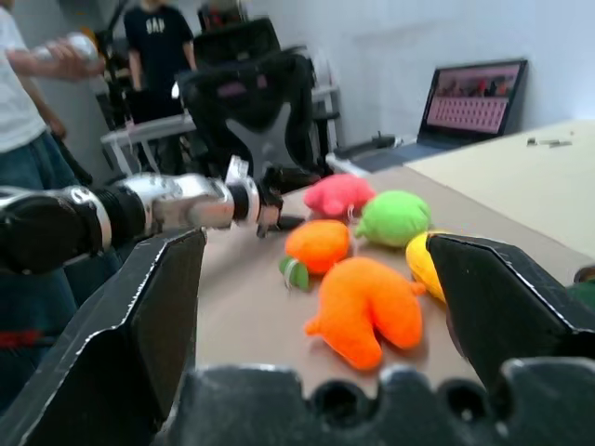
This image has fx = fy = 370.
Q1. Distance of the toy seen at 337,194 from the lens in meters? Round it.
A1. 0.53 m

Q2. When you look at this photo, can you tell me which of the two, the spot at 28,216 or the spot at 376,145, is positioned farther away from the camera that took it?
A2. the spot at 376,145

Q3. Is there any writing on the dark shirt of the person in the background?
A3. Yes, it has pale lettering across the chest that looks like "GAP".

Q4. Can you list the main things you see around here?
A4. Colourful soft toys, a table, a robot arm, a laptop, an office chair and people

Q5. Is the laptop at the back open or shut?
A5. The laptop is open with its screen lit up.

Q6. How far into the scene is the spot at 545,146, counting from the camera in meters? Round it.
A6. 0.70 m

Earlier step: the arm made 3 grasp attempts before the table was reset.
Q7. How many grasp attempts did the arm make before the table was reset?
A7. 3 grasp attempts

